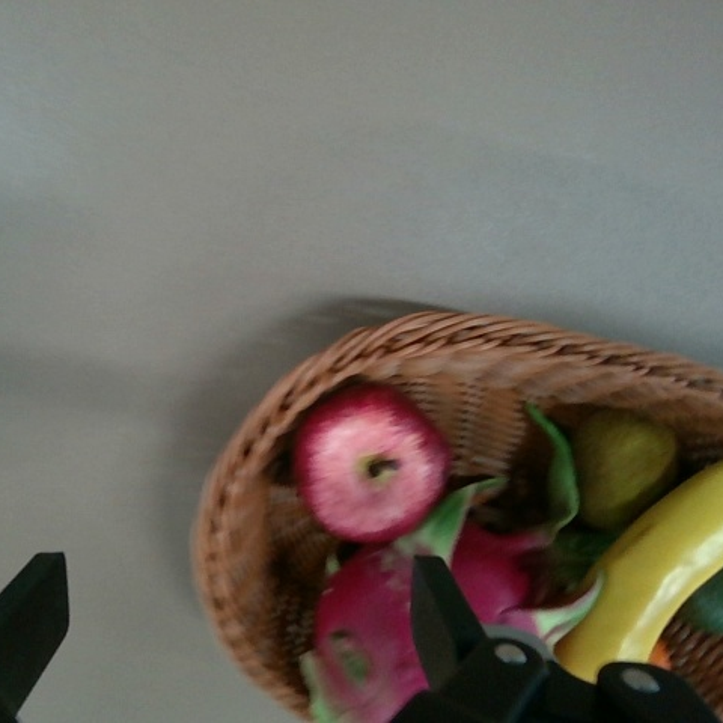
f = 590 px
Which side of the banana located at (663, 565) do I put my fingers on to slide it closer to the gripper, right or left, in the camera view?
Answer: right
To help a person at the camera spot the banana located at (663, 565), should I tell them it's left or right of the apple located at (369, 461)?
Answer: right
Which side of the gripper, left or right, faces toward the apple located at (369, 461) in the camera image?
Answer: right
